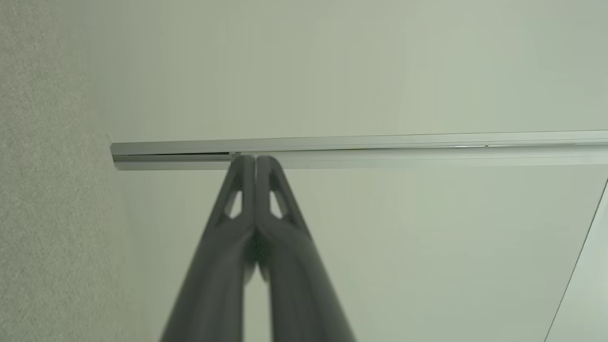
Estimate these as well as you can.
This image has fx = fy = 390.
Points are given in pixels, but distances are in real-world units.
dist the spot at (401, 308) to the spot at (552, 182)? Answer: About 43.9 centimetres
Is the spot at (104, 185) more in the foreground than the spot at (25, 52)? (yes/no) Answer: No
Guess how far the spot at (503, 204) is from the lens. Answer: About 87.4 centimetres
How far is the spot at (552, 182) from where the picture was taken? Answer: About 86.0 centimetres
